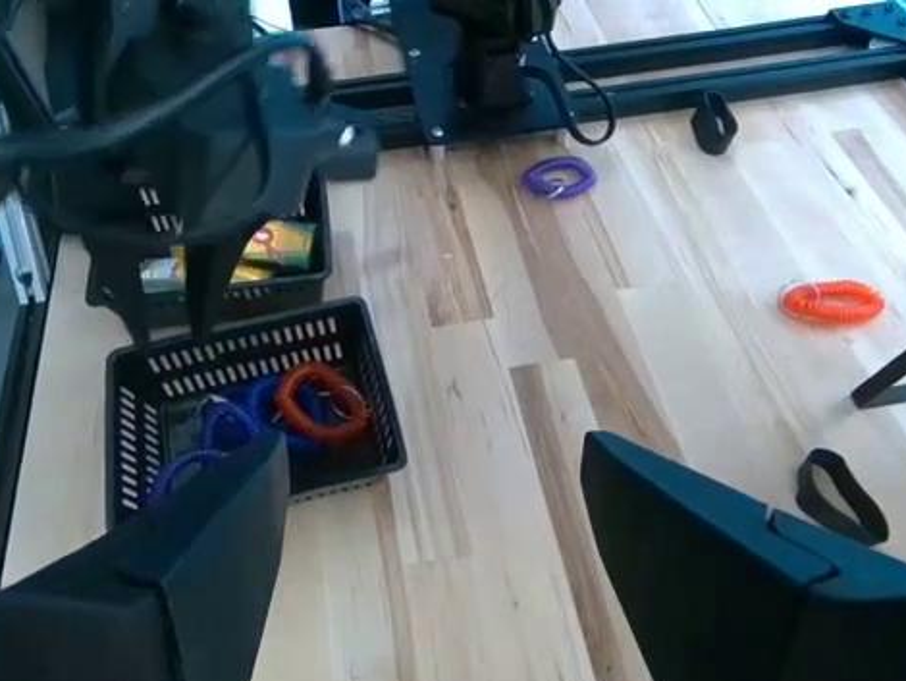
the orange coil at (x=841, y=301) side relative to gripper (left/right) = right
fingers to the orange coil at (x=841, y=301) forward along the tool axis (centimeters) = 30.6
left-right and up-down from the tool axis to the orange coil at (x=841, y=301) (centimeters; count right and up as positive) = [29.4, -6.2]
